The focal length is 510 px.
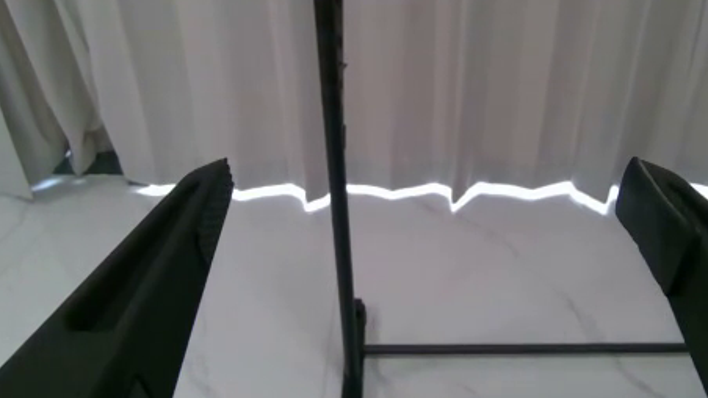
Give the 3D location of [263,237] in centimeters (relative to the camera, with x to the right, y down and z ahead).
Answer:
(-22.8, 9.9, 132.5)

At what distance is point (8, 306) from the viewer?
3.753ft

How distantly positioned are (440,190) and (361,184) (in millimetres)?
238

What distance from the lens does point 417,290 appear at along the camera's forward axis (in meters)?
1.155

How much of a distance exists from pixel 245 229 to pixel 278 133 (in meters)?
0.299

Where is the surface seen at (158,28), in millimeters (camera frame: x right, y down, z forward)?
(-510, -447, 1356)

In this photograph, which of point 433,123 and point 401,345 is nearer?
point 401,345

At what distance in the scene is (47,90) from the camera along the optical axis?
1.448 metres

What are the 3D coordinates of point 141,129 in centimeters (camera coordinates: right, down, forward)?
(-60.3, -19.9, 148.4)

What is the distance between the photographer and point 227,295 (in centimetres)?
114.9

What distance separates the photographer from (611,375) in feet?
3.056

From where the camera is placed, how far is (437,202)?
1449 mm

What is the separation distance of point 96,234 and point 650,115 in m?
1.519

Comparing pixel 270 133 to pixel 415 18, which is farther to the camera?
pixel 270 133

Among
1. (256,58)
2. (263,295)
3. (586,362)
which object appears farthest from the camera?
(256,58)

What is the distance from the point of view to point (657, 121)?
1349 millimetres

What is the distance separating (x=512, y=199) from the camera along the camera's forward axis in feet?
4.741

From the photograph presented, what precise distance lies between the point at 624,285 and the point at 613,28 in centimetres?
63.8

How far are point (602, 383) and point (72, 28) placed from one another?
151.5 centimetres

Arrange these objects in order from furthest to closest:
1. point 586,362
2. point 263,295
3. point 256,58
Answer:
point 256,58
point 263,295
point 586,362

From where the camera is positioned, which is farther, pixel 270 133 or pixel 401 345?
pixel 270 133

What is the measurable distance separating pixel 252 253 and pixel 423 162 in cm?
55.4

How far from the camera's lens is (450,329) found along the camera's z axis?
1.051 metres
